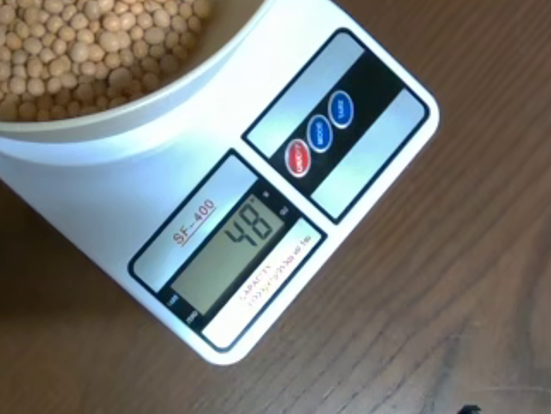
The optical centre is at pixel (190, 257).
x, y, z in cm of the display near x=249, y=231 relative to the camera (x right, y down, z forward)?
[2.4, -1.1, 23.8]

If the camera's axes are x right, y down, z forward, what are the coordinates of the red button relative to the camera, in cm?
[4.6, -4.1, 24.1]

